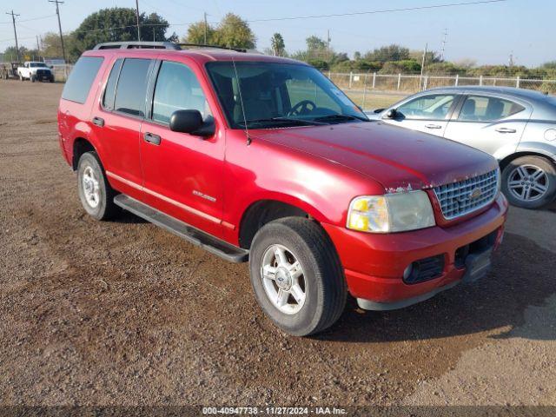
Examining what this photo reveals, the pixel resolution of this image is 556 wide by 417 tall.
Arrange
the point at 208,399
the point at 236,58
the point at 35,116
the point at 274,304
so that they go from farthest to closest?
1. the point at 35,116
2. the point at 236,58
3. the point at 274,304
4. the point at 208,399

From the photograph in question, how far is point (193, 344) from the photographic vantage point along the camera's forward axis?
3068 millimetres

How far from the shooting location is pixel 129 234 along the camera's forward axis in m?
5.00

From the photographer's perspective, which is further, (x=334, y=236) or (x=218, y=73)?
(x=218, y=73)

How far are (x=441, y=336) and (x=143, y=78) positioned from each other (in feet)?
11.3

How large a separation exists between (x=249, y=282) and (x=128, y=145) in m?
1.82

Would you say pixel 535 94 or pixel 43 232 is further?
pixel 535 94

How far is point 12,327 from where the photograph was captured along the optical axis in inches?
126

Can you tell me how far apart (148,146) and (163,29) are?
74.2 meters

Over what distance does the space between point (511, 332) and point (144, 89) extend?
373 centimetres

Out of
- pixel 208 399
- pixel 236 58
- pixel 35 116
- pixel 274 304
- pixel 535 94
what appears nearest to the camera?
pixel 208 399

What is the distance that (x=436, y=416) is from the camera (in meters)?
2.47

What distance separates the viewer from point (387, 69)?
46312 millimetres

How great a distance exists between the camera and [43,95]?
86.3ft

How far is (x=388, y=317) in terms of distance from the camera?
3.46m

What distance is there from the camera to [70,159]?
223 inches

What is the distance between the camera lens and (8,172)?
25.2 feet

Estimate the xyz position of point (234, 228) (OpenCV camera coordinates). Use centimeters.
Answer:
(-34, 16, 352)

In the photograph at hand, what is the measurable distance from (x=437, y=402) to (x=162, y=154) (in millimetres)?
2859

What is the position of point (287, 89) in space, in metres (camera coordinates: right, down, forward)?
(0.08, -1.09, 4.12)

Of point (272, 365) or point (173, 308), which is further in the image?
point (173, 308)

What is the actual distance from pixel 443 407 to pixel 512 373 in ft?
2.06

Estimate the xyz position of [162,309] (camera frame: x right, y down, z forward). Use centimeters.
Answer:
(-90, 78, 350)
